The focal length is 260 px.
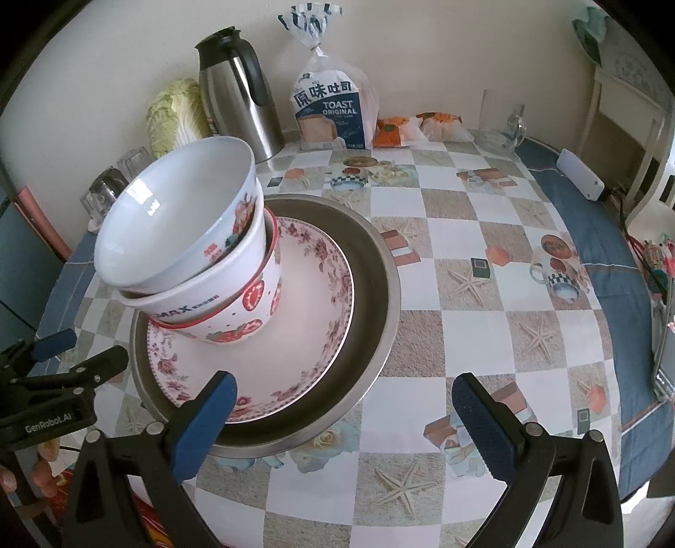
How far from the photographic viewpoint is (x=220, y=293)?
0.124m

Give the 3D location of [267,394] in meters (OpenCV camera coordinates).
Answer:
(-0.051, 0.066, 0.162)

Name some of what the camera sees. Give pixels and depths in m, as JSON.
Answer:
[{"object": "white bowl", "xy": [190, 295], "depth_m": 0.110}, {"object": "table", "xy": [464, 295], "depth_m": 0.228}, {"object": "floral plate", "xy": [312, 321], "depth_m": 0.198}, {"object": "top bowl", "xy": [168, 224], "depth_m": 0.138}, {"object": "strawberry bowl", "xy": [249, 312], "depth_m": 0.155}, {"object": "steel pan", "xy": [371, 270], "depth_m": 0.188}]

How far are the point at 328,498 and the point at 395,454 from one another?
6.2 cm

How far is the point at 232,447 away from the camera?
4.86 inches

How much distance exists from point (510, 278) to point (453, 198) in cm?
13.4

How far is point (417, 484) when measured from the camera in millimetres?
148

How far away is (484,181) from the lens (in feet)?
1.039

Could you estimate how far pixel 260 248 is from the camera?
5.41 inches

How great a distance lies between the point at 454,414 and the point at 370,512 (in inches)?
3.95

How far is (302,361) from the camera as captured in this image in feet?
0.581

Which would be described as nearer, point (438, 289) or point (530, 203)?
point (438, 289)

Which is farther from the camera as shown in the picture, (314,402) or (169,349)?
(169,349)

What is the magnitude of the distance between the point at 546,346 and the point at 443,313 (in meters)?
0.112

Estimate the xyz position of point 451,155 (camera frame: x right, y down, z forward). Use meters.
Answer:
(0.183, -0.239, 0.360)

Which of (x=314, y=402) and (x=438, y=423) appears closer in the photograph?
(x=314, y=402)

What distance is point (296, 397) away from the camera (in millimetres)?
140

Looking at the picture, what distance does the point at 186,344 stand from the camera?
19.3 cm
